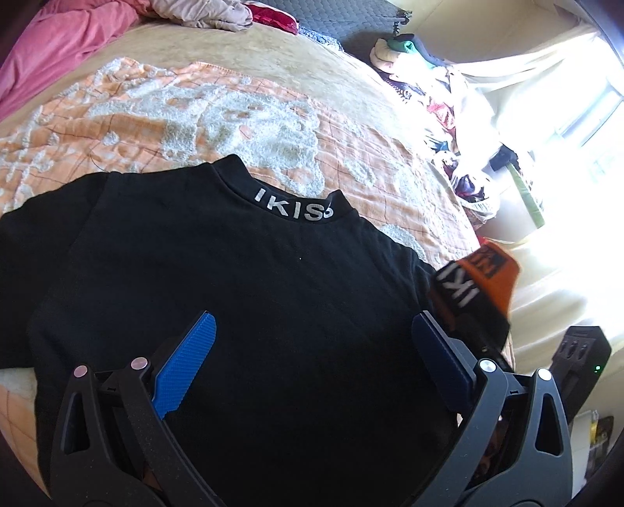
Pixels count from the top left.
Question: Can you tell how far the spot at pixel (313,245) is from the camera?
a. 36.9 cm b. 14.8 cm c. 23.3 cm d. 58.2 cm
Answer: c

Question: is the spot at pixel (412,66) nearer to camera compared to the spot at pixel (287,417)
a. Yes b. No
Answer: b

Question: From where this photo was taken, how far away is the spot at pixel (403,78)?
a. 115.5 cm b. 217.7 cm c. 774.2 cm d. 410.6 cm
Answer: a

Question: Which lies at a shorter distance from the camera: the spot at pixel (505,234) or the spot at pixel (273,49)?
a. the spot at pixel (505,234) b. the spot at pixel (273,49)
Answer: b

